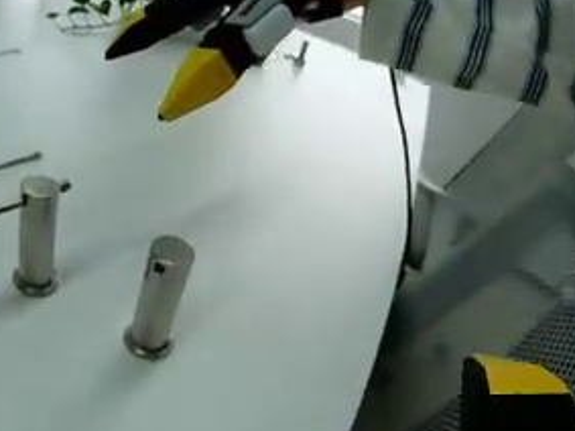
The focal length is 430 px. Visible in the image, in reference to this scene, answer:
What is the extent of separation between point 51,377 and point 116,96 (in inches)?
15.19

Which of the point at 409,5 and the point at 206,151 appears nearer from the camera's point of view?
the point at 409,5

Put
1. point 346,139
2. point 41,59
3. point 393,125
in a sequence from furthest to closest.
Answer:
point 393,125
point 346,139
point 41,59

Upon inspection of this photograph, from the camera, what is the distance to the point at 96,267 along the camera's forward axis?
240 mm

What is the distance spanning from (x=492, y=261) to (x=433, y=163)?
7.337 feet

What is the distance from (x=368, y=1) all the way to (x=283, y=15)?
8.7cm

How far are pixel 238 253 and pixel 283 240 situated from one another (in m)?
0.048

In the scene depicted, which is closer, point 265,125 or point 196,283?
point 196,283

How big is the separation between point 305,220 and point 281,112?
0.299m

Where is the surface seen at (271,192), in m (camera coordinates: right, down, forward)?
(-0.015, -0.022, 0.405)

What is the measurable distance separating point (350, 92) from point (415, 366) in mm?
793

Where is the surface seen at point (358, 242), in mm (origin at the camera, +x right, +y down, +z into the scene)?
(64, 25, 382)

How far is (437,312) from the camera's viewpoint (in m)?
0.310

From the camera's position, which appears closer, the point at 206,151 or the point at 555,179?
the point at 555,179

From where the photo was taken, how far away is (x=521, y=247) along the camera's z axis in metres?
0.269

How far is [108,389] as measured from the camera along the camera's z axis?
178 mm

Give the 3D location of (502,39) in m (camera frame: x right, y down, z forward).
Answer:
(0.159, -0.118, 0.262)

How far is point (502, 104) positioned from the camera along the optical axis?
6.998 ft

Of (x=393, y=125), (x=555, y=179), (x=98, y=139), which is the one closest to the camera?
(x=555, y=179)

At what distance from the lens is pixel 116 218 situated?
0.286 metres

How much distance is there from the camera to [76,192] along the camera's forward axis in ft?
0.957

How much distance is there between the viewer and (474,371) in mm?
106

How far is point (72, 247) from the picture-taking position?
0.244 m
